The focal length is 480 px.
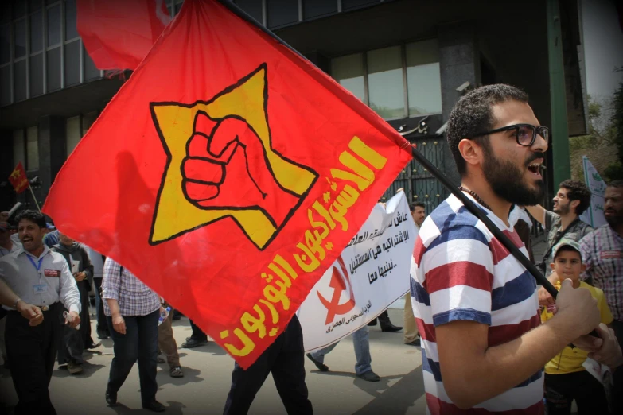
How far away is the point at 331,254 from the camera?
82.8 inches

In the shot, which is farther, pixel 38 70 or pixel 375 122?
pixel 38 70

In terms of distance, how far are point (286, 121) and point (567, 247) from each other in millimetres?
2517

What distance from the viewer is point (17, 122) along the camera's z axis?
2175 centimetres

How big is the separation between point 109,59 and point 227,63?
838 millimetres

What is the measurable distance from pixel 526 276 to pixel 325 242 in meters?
0.82

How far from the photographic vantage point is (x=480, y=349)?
56.1 inches

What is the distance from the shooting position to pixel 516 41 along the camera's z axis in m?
14.8

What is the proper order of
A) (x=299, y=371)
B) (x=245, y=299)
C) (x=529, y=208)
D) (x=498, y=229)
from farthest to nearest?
1. (x=529, y=208)
2. (x=299, y=371)
3. (x=245, y=299)
4. (x=498, y=229)

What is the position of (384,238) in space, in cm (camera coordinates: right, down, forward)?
(86, 36, 568)

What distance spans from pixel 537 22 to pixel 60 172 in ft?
46.6

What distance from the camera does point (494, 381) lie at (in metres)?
1.41

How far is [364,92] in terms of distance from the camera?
1436 cm

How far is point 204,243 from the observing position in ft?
7.04

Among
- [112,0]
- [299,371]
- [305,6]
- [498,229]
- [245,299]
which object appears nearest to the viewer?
[498,229]

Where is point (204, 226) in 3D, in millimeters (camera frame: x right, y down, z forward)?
(-478, 87, 2156)

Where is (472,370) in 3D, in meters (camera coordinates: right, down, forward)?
(0.47, 0.48, 1.41)

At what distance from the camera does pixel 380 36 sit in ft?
44.3

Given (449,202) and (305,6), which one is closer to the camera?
(449,202)

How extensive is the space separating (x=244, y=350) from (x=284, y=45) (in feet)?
4.35

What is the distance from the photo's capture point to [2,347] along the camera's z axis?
6570 millimetres

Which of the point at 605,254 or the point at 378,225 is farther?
the point at 378,225

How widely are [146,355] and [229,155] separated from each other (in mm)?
3514
